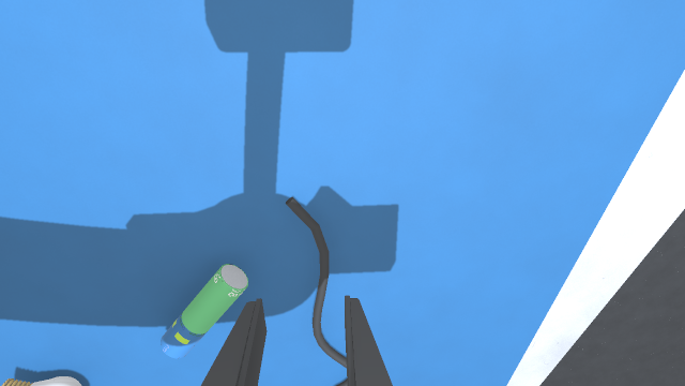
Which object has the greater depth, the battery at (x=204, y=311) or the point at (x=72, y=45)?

the battery at (x=204, y=311)

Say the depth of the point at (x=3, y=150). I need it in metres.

approximately 0.187 m

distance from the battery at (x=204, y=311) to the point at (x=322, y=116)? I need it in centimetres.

approximately 12.4 cm

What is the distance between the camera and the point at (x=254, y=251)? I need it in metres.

approximately 0.221 m

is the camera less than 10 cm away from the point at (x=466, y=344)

no

